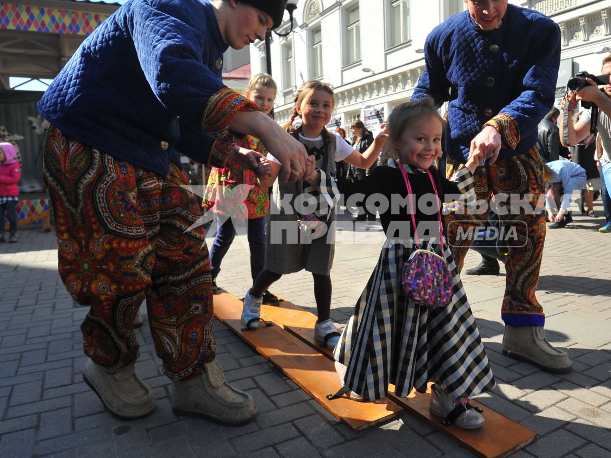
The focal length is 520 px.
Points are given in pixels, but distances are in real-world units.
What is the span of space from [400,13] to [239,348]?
17383 mm

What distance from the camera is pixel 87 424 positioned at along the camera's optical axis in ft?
8.17

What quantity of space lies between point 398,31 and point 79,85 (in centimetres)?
1790

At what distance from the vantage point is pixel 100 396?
2526 mm

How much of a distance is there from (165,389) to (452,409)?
1.51 metres

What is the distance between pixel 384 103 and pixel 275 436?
17547mm

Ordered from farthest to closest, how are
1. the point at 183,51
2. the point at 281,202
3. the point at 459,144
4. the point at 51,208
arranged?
1. the point at 281,202
2. the point at 459,144
3. the point at 51,208
4. the point at 183,51

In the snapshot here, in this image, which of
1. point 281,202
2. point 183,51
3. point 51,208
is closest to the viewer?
point 183,51

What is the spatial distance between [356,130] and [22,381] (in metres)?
7.84

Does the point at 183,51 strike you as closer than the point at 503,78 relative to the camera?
Yes

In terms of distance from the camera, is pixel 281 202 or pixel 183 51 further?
pixel 281 202

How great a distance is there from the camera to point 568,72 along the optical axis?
11317 millimetres

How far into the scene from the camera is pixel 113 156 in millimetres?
2179

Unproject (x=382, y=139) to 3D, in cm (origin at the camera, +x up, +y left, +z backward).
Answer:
(45, -40, -261)

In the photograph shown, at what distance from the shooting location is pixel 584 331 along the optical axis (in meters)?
3.17

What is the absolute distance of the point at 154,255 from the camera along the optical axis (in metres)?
2.32

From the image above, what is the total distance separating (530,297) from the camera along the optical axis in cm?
264

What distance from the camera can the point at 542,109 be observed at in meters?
2.33

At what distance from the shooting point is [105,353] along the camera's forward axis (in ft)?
7.97

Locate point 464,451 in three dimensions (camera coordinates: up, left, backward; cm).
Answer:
(-86, -62, -196)

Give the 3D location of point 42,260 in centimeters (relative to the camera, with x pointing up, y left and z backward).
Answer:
(-40, 338, -739)

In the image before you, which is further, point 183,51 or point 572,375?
point 572,375

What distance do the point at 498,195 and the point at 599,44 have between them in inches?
418
